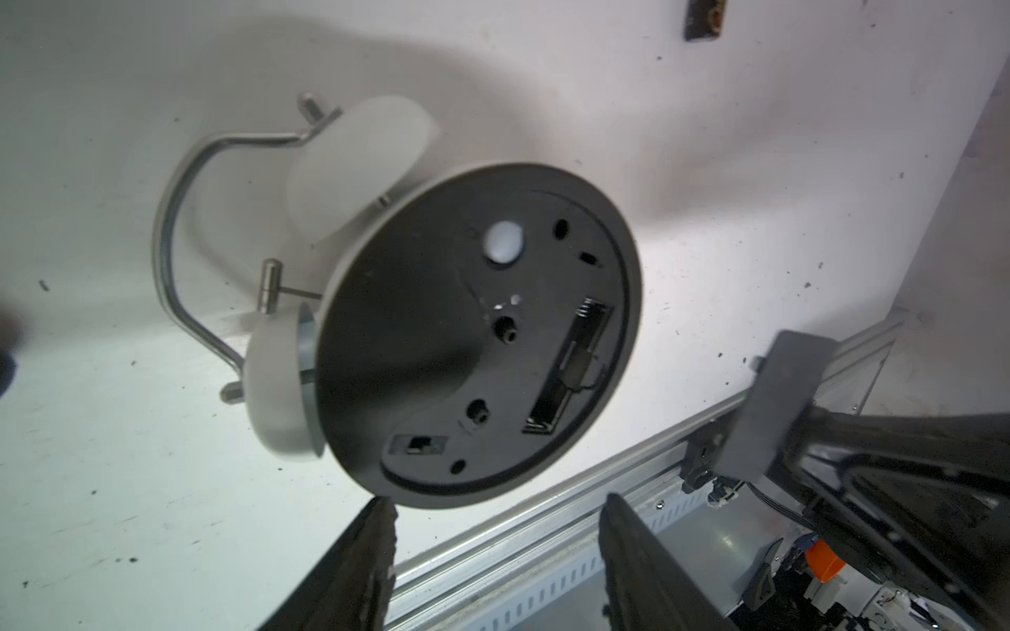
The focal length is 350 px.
- how long is the alarm clock
Round it. Reply in plain English.
- around 17cm
- Let me know whether the alarm clock exceeds 3.6cm in width.
- Yes.
- What's the distance between the bright metal carry handle at pixel (x=163, y=229) and the white table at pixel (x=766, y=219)? Round it. Reply in plain English.
- That's roughly 33cm.
